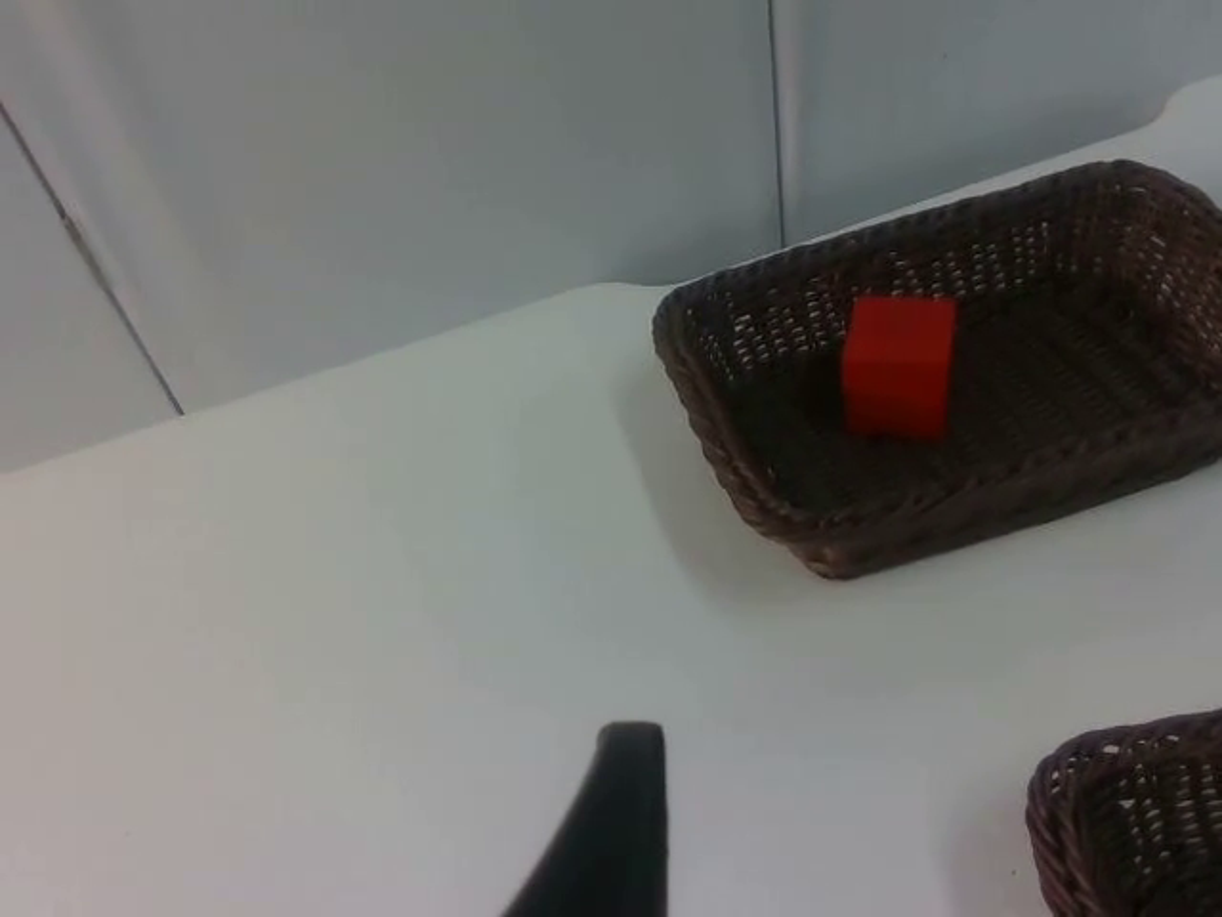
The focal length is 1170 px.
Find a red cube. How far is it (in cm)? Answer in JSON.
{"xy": [902, 339], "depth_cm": 56.2}
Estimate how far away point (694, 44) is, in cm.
65.5
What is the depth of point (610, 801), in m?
0.097
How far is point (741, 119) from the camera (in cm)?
69.8
